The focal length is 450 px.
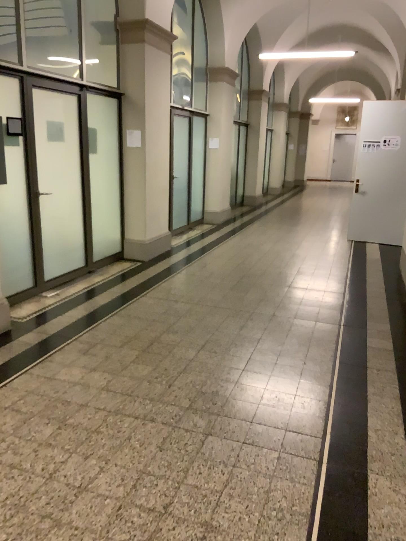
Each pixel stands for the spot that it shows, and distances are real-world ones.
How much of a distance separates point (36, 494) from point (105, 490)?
31 centimetres

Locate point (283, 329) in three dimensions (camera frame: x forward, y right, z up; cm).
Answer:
(399, 72, -57)

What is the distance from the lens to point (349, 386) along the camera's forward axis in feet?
10.1

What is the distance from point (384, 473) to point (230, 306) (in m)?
2.41

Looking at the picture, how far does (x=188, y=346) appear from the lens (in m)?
3.62

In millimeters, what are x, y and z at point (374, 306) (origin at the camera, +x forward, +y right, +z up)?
(4621, 1757, -428)

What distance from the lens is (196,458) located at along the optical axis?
2314mm

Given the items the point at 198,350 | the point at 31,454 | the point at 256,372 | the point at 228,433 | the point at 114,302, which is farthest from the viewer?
the point at 114,302

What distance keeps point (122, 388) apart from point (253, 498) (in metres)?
1.21

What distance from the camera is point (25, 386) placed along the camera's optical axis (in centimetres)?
293

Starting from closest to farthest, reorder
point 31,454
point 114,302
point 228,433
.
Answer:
point 31,454, point 228,433, point 114,302

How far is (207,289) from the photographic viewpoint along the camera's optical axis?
196 inches

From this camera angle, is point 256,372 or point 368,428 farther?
point 256,372

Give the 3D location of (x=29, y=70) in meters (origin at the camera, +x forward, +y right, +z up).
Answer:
(4.30, -1.64, 1.85)

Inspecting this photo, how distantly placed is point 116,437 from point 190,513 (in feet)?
2.20

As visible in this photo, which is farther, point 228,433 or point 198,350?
point 198,350

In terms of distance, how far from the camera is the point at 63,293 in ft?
15.2

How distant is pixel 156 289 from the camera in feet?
16.1

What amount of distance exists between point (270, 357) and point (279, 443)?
105 centimetres

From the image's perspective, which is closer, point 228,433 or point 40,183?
point 228,433

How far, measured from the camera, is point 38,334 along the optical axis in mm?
3740

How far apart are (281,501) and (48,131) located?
4036 mm

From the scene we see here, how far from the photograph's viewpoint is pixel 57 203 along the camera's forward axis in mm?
4887
